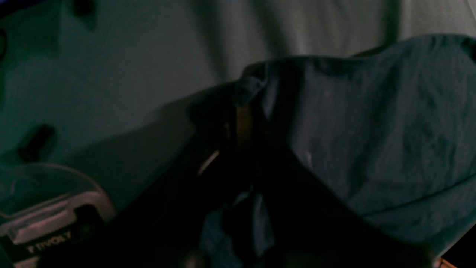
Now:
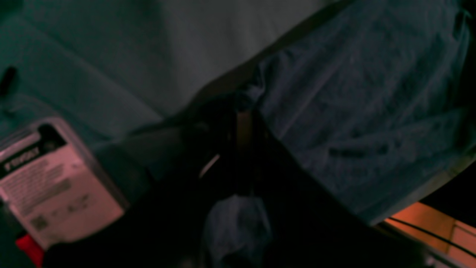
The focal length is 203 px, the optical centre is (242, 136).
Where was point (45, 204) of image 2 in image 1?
out of view
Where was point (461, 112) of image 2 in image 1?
out of view
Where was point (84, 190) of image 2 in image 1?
out of view
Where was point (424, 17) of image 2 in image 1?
out of view
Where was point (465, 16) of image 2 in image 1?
out of view
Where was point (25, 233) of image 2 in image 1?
out of view
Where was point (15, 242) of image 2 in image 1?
out of view
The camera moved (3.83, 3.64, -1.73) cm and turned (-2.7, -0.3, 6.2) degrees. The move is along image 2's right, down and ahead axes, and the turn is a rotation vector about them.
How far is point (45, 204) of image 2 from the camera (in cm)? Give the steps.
In image 1: out of view, so can't triangulate
Estimated depth ≈ 10.8 cm
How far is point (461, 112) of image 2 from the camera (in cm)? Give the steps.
In image 1: out of view, so can't triangulate
Estimated depth ≈ 22.6 cm
